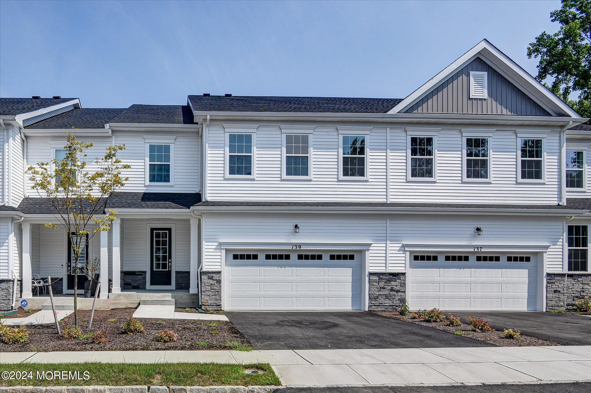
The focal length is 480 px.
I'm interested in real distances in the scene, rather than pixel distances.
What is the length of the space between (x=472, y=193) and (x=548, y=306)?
4.73 metres

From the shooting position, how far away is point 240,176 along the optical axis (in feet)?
53.9

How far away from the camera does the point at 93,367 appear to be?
7613 millimetres

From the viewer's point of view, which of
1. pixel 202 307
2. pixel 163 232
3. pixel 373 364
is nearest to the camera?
pixel 373 364

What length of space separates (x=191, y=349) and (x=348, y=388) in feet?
11.6

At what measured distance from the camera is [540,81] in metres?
28.0

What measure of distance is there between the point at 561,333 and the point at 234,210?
9962 mm

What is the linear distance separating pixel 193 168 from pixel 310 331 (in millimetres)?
8841

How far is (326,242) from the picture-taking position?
53.7ft

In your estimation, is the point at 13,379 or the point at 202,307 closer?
the point at 13,379

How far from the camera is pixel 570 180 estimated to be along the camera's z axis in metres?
18.9

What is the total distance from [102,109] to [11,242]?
8006 millimetres

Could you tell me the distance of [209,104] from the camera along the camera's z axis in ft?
56.7

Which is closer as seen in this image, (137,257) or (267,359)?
(267,359)

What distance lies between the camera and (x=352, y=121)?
16750 millimetres

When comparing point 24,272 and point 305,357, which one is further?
point 24,272

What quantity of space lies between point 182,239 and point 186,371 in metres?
11.4

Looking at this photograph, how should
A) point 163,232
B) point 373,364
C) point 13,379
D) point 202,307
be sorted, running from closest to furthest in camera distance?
1. point 13,379
2. point 373,364
3. point 202,307
4. point 163,232

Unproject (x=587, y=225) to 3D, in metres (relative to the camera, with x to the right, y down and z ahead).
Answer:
(10.94, 1.08, 18.14)

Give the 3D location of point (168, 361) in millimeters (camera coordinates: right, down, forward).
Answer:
(-2158, 2805, 8203)

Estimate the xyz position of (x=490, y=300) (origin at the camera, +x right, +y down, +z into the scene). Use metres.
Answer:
(6.80, 3.63, 16.84)

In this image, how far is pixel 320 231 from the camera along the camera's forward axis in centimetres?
1642

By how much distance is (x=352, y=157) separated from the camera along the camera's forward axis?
663 inches
